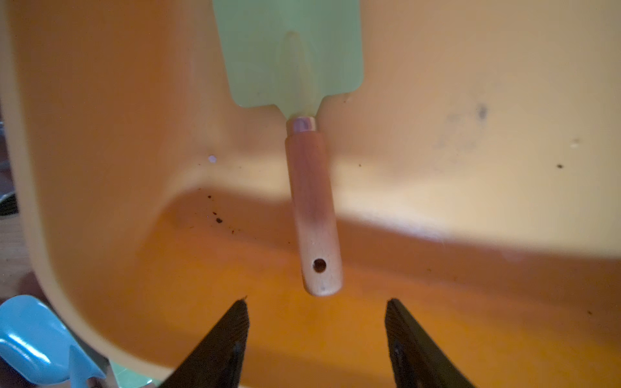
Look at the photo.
1. Is the gripper's aim off the pale green shovel by no more than 5 cm? True or false?
False
